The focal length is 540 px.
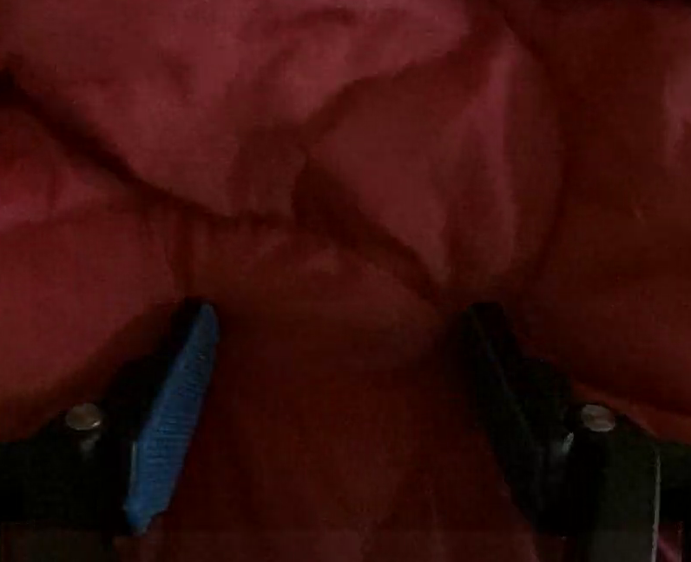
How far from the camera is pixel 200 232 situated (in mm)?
119

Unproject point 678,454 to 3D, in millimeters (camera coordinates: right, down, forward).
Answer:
(54, 32, 73)

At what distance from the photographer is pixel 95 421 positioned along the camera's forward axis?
0.08 meters

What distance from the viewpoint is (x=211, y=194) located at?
0.383 feet

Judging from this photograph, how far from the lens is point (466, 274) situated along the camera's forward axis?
116 mm

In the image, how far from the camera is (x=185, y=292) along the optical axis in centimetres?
11.6

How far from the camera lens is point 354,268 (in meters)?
0.12

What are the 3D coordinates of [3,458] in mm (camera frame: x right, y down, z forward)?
(-53, 31, 70)

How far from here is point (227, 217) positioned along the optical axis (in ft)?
0.39

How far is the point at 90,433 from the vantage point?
74mm

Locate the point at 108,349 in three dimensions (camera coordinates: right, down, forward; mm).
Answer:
(-50, 16, 106)

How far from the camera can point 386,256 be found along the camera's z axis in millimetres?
114
